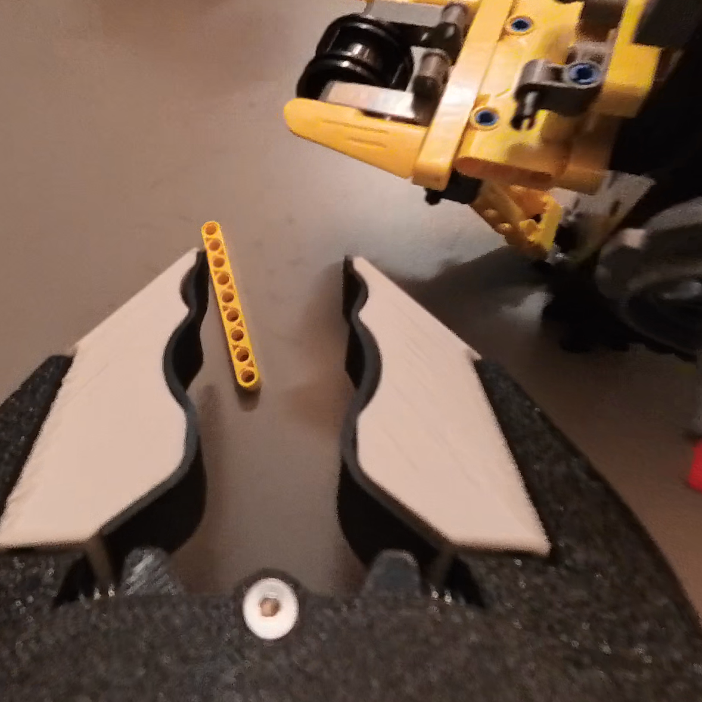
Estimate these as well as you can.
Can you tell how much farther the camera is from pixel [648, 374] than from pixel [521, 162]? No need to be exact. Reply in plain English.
The depth gap between pixel [521, 162] and the farther pixel [648, 374] is 6 centimeters.
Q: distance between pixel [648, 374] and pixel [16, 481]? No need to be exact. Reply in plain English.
Pixel [648, 374] and pixel [16, 481] are 18 centimeters apart.
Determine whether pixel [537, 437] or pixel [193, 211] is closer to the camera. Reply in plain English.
The nearer to the camera, of pixel [537, 437] and pixel [193, 211], is pixel [537, 437].
